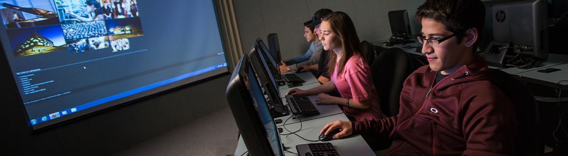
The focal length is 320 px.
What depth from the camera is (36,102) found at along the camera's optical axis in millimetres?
2883

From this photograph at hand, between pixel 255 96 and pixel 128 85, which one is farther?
pixel 128 85

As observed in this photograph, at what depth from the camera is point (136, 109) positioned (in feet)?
11.5

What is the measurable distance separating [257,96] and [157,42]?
122 inches

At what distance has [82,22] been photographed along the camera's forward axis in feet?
10.2

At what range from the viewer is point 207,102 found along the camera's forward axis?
14.0 ft

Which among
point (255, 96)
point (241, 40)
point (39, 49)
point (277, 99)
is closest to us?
point (255, 96)

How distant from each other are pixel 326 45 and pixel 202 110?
2.54m

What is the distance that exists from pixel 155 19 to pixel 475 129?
3.56m

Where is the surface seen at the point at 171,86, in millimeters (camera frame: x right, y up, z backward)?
(-1372, -107, -3904)

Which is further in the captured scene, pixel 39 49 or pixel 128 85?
pixel 128 85

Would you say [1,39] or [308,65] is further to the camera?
[308,65]

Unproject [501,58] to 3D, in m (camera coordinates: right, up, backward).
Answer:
(1.64, 0.14, -2.41)

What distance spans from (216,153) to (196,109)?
4.13ft

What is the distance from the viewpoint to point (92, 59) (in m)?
3.18

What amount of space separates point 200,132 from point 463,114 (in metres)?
3.04

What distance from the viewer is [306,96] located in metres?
2.27

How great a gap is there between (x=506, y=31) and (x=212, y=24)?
3327 millimetres

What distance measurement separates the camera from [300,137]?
5.17 ft

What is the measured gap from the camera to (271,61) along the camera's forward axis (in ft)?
9.59

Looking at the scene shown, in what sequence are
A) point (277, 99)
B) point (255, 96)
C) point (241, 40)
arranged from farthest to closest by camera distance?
point (241, 40)
point (277, 99)
point (255, 96)

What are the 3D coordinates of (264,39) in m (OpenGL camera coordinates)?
(-0.30, 0.58, -4.88)

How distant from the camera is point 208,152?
308 cm
